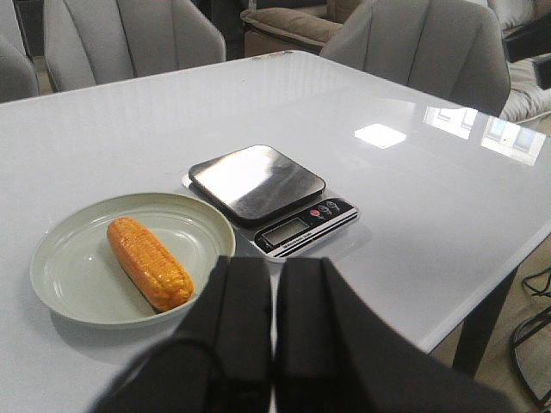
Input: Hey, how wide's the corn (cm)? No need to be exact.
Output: 4cm
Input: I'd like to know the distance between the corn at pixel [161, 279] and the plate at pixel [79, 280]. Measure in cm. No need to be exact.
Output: 10cm
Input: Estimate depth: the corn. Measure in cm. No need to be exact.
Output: 38cm
